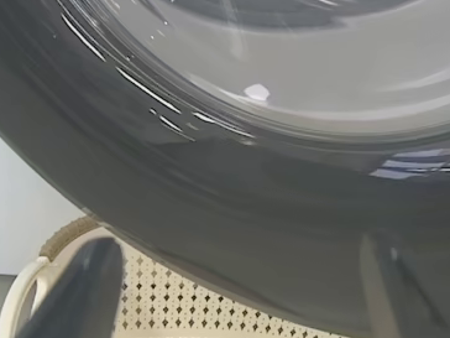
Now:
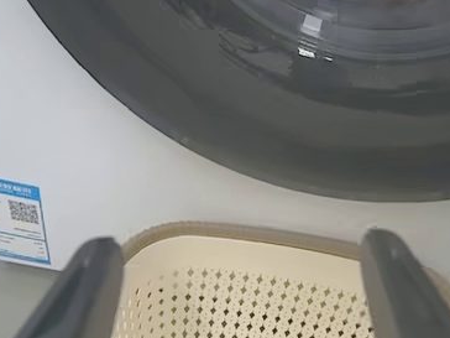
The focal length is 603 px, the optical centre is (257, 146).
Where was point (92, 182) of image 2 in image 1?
[6, 177]
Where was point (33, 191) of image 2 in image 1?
out of view
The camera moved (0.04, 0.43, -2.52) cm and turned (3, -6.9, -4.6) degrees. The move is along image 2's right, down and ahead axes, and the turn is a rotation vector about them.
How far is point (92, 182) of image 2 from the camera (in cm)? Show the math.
Match in image 1: (6, 177)
Lens distortion: small
With the camera's turn undone = (6, 177) rotated by (-3, 6.9, 4.6) degrees = (84, 190)
Disparity in x = 84 - 92 = -8 px, too small to triangulate
Depth by eye ≈ 48.8 cm
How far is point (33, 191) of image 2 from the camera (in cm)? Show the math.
Match in image 1: out of view, so can't triangulate
Depth by eye ≈ 50.2 cm
